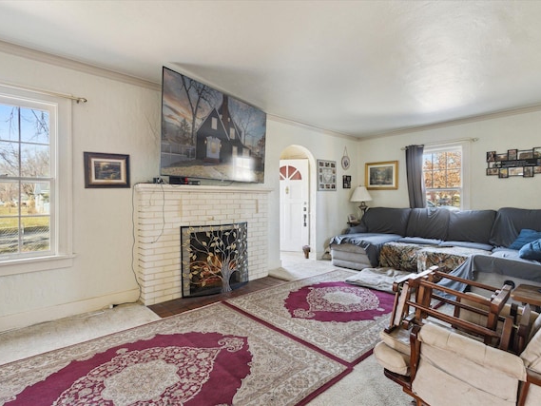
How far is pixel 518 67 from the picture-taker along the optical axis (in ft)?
9.50

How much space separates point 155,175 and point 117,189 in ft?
1.46

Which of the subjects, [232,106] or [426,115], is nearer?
[232,106]

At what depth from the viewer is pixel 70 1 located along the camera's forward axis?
6.08 ft

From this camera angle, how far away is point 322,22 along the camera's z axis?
83.7 inches

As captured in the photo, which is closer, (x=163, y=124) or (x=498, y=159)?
(x=163, y=124)

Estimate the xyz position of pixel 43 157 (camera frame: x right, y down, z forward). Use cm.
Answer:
(-220, -44, 263)

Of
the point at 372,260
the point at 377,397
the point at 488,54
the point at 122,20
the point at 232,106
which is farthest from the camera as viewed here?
the point at 372,260

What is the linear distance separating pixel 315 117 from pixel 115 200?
326 cm

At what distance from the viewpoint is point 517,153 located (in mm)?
4250

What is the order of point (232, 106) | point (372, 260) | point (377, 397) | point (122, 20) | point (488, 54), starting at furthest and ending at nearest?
point (372, 260)
point (232, 106)
point (488, 54)
point (122, 20)
point (377, 397)

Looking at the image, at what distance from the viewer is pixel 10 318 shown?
2.39 meters

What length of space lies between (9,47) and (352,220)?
554 cm

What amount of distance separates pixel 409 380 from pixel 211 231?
255 centimetres

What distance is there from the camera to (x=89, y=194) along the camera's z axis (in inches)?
110

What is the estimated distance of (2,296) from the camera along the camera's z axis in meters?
2.36

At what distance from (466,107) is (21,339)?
5.84m

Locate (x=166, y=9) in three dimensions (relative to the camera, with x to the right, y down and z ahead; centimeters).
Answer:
(-74, -138, 196)

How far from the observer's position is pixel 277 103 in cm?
395

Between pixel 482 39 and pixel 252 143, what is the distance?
262 centimetres

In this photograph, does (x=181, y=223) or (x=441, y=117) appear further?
(x=441, y=117)

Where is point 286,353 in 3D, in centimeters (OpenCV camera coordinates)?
(12, 113, 209)

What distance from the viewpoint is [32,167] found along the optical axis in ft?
8.47
